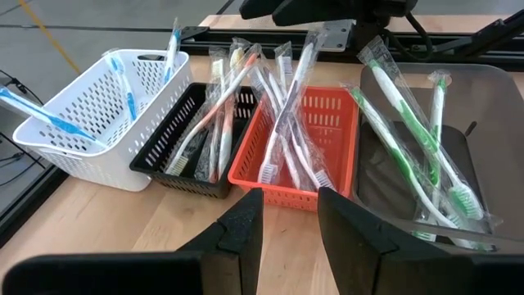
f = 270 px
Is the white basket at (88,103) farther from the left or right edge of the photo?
Right.
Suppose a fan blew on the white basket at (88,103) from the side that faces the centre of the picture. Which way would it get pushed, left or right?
Left.
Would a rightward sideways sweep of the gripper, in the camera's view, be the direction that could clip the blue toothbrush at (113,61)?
No.
